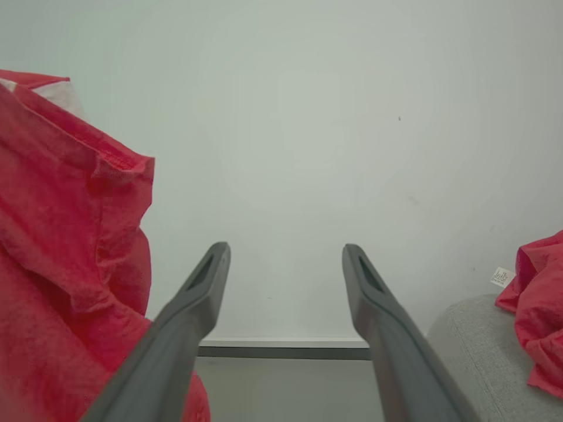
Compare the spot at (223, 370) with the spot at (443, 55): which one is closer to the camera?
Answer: The spot at (443, 55) is closer.
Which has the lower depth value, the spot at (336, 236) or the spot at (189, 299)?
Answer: the spot at (189, 299)
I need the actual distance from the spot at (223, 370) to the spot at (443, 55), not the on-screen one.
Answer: That's roughly 36.0 inches.
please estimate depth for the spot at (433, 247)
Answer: 24.3 inches, roughly.
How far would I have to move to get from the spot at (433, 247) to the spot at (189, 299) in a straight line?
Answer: Roughly 25.5 inches.
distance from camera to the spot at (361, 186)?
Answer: Roughly 24.2 inches.
